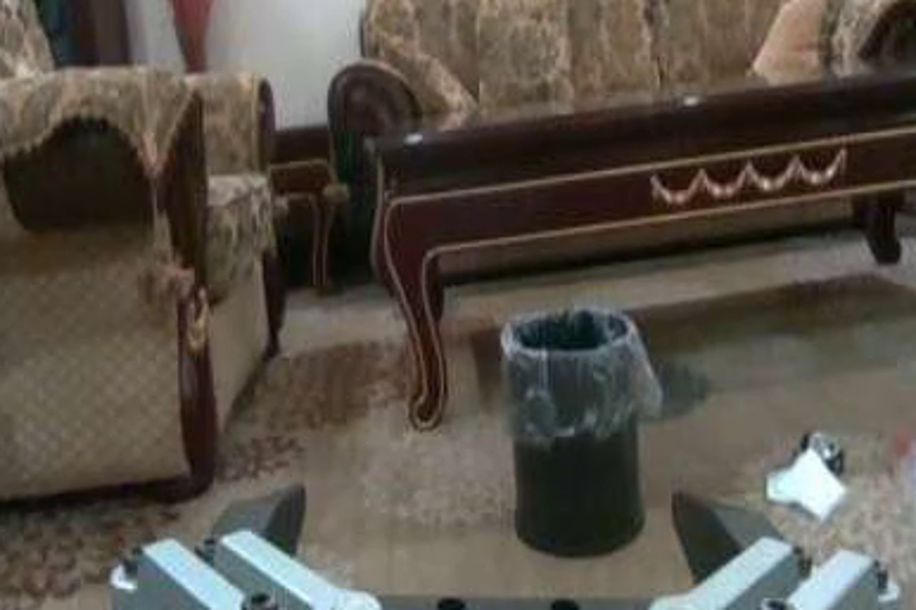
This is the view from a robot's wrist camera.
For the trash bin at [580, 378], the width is 0.20 m.
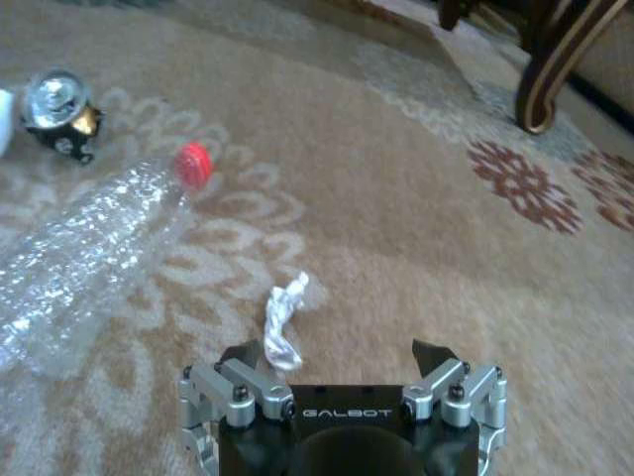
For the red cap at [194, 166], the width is 0.03 m.
